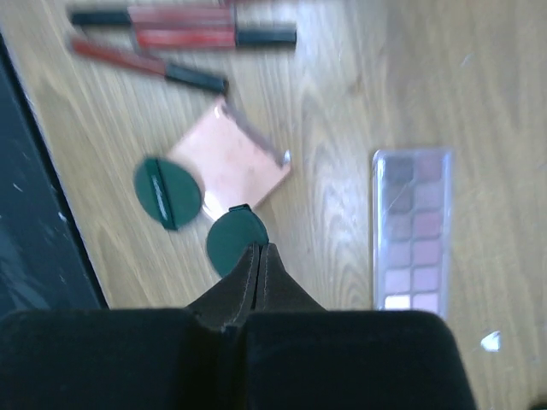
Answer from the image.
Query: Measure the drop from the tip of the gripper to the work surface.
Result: about 0.095 m
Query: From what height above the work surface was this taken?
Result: about 0.236 m
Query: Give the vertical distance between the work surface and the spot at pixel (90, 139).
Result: about 0.000 m
